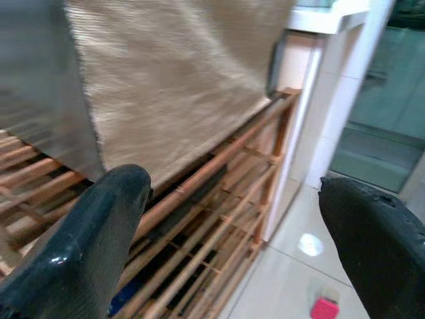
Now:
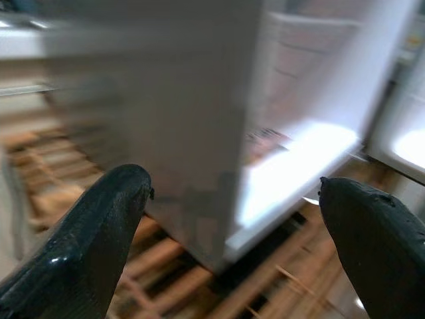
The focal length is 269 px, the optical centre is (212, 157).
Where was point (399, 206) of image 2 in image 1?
on the gripper
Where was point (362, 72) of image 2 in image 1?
hidden
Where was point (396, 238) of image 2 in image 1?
on the gripper
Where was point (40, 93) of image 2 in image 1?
out of view
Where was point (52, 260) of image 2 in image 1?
on the gripper
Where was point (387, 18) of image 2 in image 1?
out of view
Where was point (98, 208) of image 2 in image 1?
on the gripper
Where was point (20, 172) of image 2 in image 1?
out of view
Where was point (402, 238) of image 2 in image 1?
on the gripper
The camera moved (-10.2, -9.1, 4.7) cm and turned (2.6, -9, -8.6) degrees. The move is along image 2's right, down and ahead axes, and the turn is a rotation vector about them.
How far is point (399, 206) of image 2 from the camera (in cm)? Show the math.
Match in image 1: it moves with the camera, so can't triangulate
Depth by eye ≈ 7.3 cm
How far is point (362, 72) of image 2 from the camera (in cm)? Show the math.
Match in image 1: hidden, so can't triangulate
Depth by eye ≈ 42.5 cm
